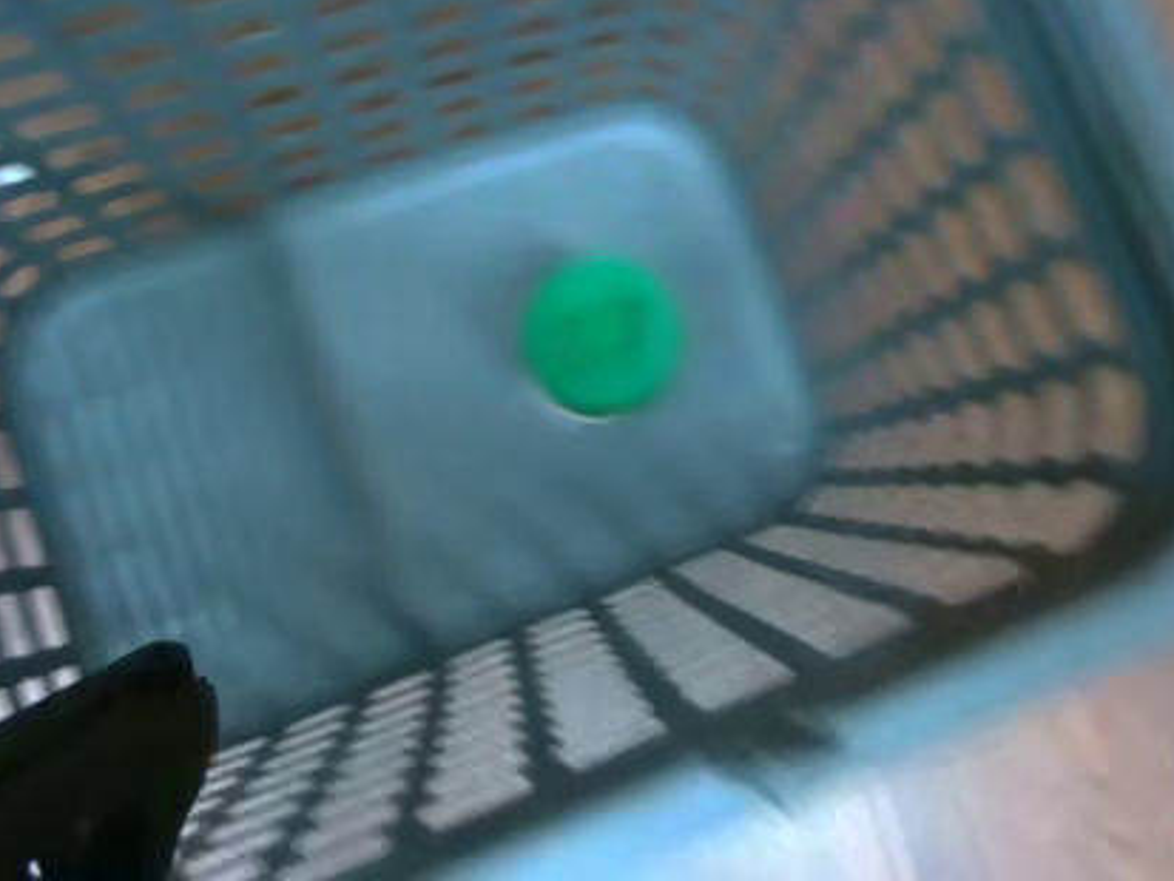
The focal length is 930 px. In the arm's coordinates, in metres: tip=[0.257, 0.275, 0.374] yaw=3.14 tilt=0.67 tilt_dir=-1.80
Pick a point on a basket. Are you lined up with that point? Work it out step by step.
Basket: at (203, 117)
Where the gripper would land if it went straight down: (520, 580)
Error right in the picture ≈ -0.137 m
Error up in the picture ≈ 0.184 m
Picture right, in the arm's axes = (cos(yaw), sin(yaw)) = (cos(3.14), sin(3.14)) = (-1.000, 0.002)
Picture up, in the arm's axes = (-sin(yaw), cos(yaw)) = (-0.002, -1.000)
Move = error right × picture right + error up × picture up = -0.137 × (-1.000, 0.002) + 0.184 × (-0.002, -1.000) = (0.137, -0.184) m
Goal = tip + move = (0.257, 0.275) + (0.137, -0.184) = (0.394, 0.091) m
Distance to move = √(0.137² + (-0.184)²) = 0.229 m
Lined up (within 0.02 m)? 0.229 ≥ 0.02, so no
